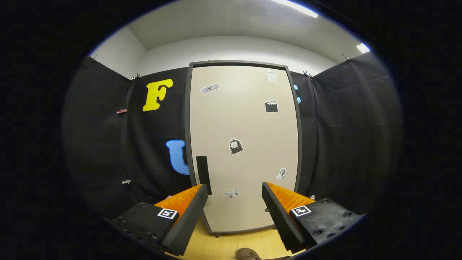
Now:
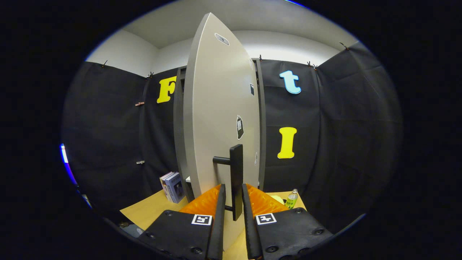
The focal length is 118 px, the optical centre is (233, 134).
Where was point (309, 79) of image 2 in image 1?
[305, 88]
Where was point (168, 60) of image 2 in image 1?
[158, 62]
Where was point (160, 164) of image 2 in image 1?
[149, 184]
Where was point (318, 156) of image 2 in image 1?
[317, 162]
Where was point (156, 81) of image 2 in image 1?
[143, 85]
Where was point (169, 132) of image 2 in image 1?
[158, 146]
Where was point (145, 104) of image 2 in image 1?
[128, 112]
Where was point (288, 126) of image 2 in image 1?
hidden
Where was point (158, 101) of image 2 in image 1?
[144, 109]
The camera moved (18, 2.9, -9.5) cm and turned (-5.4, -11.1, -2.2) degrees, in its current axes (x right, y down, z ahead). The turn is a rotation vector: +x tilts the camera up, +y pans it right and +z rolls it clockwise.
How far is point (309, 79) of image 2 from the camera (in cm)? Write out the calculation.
Match in image 1: (305, 88)
Lens distortion: too large to triangulate
Depth by eye ≈ 81.0 cm
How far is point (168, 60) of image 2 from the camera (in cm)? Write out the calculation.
Match in image 1: (158, 62)
Lens distortion: too large to triangulate
Depth by eye ≈ 104.7 cm
